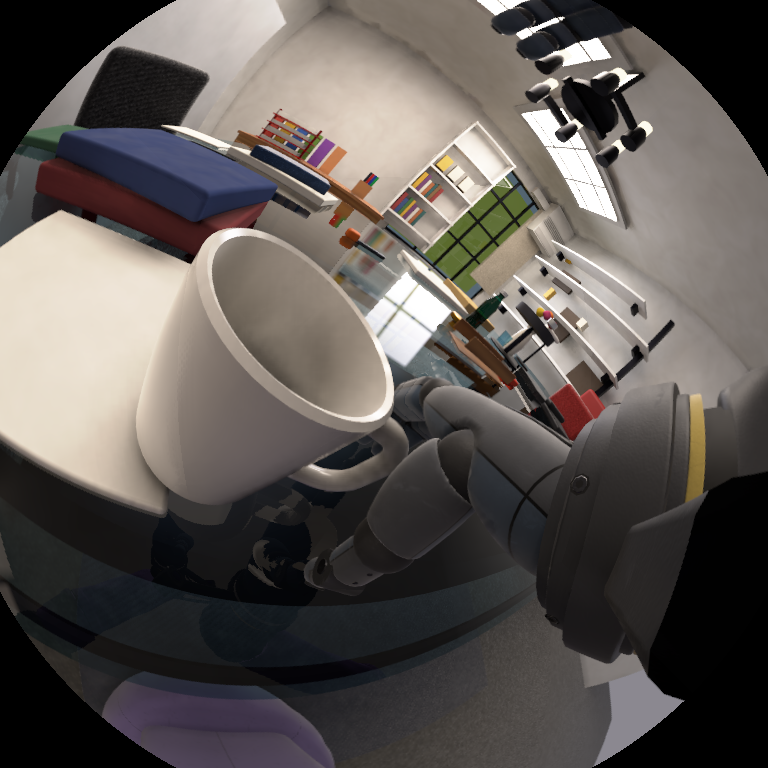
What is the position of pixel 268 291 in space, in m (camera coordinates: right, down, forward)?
(-0.047, -0.038, 0.096)

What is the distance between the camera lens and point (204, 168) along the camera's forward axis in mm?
152

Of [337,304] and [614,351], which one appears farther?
[614,351]

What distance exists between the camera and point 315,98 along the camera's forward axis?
1.78 m

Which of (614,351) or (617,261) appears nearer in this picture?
(614,351)

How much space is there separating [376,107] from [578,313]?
3809mm

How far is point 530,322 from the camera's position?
112.3 centimetres

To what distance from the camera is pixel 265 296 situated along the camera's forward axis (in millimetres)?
98

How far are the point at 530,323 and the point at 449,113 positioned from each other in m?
3.37

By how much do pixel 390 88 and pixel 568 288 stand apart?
3618 mm

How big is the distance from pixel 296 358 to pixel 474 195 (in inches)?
154.29

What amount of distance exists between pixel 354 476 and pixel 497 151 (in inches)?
160.06

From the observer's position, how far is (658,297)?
1.84 meters

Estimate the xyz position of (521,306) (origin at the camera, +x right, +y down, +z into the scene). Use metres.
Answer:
(0.702, -0.395, 1.178)

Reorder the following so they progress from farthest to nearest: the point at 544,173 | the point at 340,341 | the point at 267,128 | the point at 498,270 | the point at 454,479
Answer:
the point at 498,270
the point at 544,173
the point at 267,128
the point at 340,341
the point at 454,479

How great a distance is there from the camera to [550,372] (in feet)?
9.63

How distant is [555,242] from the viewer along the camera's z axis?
9.791 ft

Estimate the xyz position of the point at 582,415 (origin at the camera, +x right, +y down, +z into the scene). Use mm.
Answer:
(1638, 260, 1733)

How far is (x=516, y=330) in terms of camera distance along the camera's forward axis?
3620 millimetres

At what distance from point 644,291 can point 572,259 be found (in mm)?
1205

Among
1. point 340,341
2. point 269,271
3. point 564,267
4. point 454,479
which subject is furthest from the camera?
point 564,267

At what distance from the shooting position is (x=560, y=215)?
115.23 inches

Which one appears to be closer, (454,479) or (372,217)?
(454,479)
